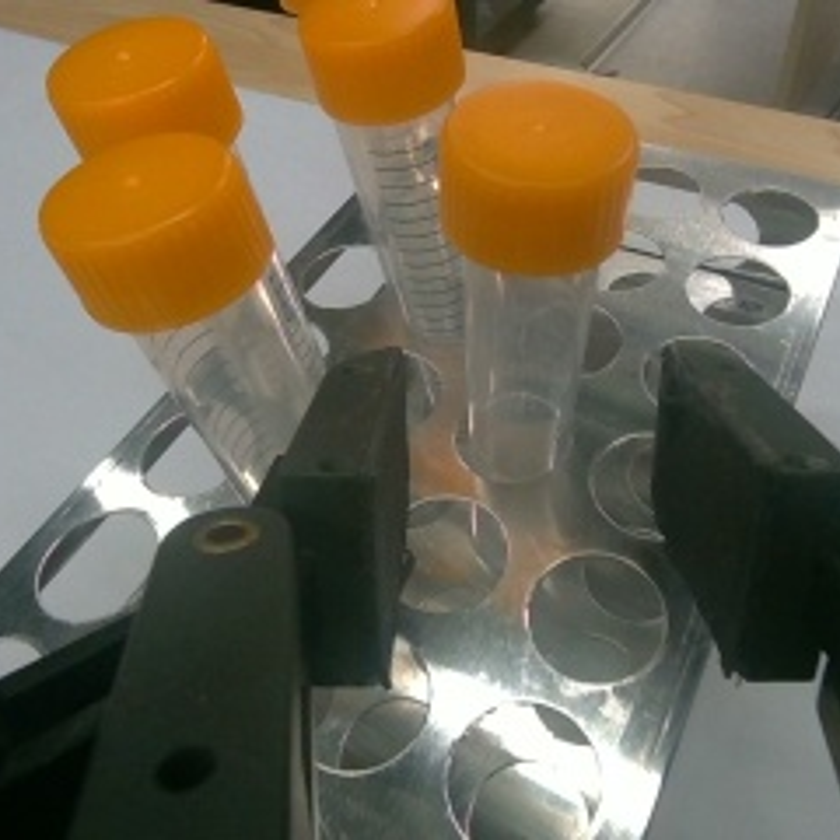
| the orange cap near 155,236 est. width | 20mm. |
